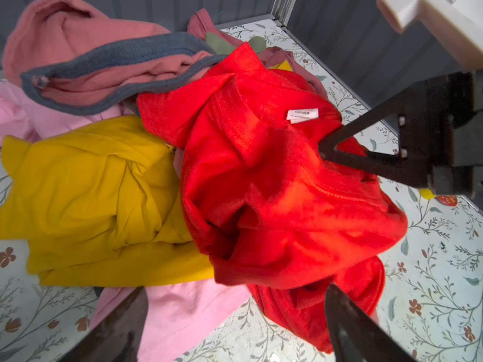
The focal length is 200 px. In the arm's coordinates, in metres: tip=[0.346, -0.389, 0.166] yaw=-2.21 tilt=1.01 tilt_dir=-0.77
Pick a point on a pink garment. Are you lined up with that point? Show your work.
Pink garment: at (190, 307)
Going straight down, the gripper lands at: (207, 304)
Gap right in the picture ≈ -0.017 m
Gap up in the picture ≈ -0.003 m
Picture right, in the arm's axes = (cos(yaw), sin(yaw)) = (cos(-2.21), sin(-2.21)) = (-0.597, -0.803)
Picture up, in the arm's axes = (-sin(yaw), cos(yaw)) = (0.803, -0.597)
Move = gap right × picture right + gap up × picture up = -0.017 × (-0.597, -0.803) + (-0.003) × (0.803, -0.597) = (0.008, 0.015) m
New position = tip + move = (0.346, -0.389) + (0.008, 0.015) = (0.354, -0.374) m
Distance to move = √(0.008² + 0.015²) = 0.017 m
Lined up (within 0.02 m)? 0.017 < 0.02, so yes
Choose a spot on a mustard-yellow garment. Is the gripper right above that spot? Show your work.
Mustard-yellow garment: at (91, 205)
Going straight down, the gripper lands at: (207, 304)
Gap right in the picture ≈ -0.115 m
Gap up in the picture ≈ 0.075 m
Picture right, in the arm's axes = (cos(yaw), sin(yaw)) = (cos(-2.21), sin(-2.21)) = (-0.597, -0.803)
Picture up, in the arm's axes = (-sin(yaw), cos(yaw)) = (0.803, -0.597)
Move = gap right × picture right + gap up × picture up = -0.115 × (-0.597, -0.803) + 0.075 × (0.803, -0.597) = (0.129, 0.048) m
New position = tip + move = (0.346, -0.389) + (0.129, 0.048) = (0.475, -0.341) m
Distance to move = √(0.129² + 0.048²) = 0.138 m
Lined up (within 0.02 m)? 0.138 ≥ 0.02, so no
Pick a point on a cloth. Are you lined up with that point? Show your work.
Cloth: at (288, 216)
Going straight down, the gripper lands at: (207, 304)
Gap right in the picture ≈ 0.034 m
Gap up in the picture ≈ 0.040 m
Picture right, in the arm's axes = (cos(yaw), sin(yaw)) = (cos(-2.21), sin(-2.21)) = (-0.597, -0.803)
Picture up, in the arm's axes = (-sin(yaw), cos(yaw)) = (0.803, -0.597)
Move = gap right × picture right + gap up × picture up = 0.034 × (-0.597, -0.803) + 0.040 × (0.803, -0.597) = (0.012, -0.051) m
New position = tip + move = (0.346, -0.389) + (0.012, -0.051) = (0.358, -0.440) m
Distance to move = √(0.012² + (-0.051)²) = 0.052 m
Lined up (within 0.02 m)? 0.052 ≥ 0.02, so no
